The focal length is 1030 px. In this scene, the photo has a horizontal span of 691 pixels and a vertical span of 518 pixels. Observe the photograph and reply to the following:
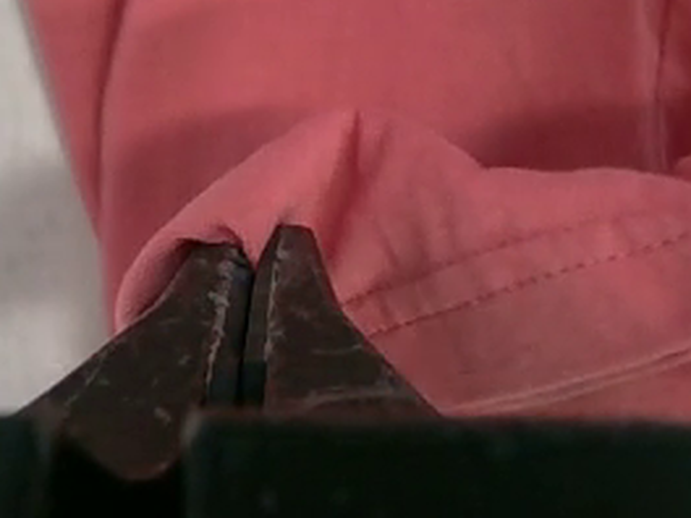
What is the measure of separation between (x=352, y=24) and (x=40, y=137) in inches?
2.61

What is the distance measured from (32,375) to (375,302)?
0.088 m

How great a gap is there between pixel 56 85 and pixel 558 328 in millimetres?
105

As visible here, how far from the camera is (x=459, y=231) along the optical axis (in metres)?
0.160

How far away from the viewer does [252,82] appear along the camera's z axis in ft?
0.653

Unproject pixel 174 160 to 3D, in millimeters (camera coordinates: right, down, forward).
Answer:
(-33, -19, 196)

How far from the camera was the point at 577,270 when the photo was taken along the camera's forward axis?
15.3 centimetres

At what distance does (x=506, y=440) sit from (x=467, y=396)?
12.1 cm

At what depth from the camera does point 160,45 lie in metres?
0.192

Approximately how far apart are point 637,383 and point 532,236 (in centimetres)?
2.7

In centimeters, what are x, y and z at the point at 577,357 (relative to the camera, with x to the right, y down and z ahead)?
(3.2, 1.3, 14.9)

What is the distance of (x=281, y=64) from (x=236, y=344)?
11.1 cm

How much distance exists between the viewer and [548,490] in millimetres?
35

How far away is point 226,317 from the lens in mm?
107

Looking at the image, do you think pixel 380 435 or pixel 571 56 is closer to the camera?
pixel 380 435

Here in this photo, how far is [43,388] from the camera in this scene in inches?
8.39

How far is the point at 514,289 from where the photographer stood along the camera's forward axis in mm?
155

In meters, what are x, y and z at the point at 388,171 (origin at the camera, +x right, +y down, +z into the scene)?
(0.007, -0.014, 0.167)

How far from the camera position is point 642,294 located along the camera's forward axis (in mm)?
147
